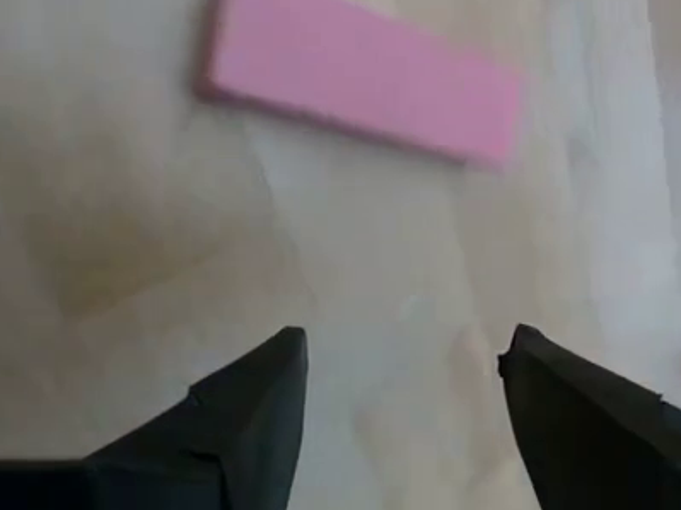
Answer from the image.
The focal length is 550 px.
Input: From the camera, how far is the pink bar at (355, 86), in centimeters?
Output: Roughly 12 centimeters from the viewpoint.
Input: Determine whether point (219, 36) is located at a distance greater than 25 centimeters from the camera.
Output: no
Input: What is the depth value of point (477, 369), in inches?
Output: Its depth is about 6 inches.
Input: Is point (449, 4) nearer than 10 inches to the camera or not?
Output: yes
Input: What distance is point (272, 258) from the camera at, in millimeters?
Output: It's about 124 millimeters away.
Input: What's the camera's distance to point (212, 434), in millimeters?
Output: 63 millimeters.
